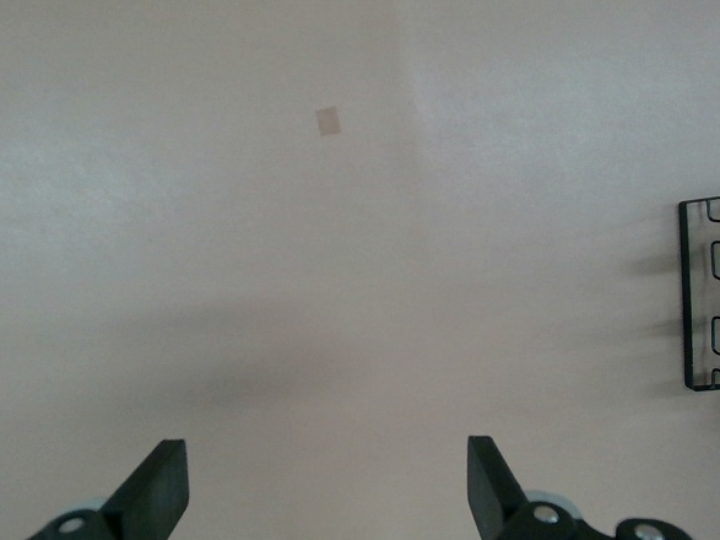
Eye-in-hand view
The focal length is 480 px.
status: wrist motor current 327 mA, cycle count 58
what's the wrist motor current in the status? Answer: The wrist motor current is 327 mA.
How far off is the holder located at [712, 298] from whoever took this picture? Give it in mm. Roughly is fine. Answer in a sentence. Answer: Relative to the camera, the holder located at [712, 298] sits at a depth of 556 millimeters.
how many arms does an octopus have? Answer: An octopus has eight arms.
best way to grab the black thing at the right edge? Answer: Close the jaws on its straight outer bar and avoid snagging the thin bent wires inside.
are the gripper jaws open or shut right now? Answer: They're open, with a wide gap between them.
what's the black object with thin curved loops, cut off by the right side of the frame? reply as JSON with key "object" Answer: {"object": "wire rack"}
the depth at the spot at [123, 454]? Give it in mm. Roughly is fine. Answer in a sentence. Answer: The camera is separated from the spot at [123, 454] by 600 millimeters.
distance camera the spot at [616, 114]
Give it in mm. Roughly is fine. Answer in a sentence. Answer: Measured from the camera, the spot at [616, 114] is 532 millimeters away.
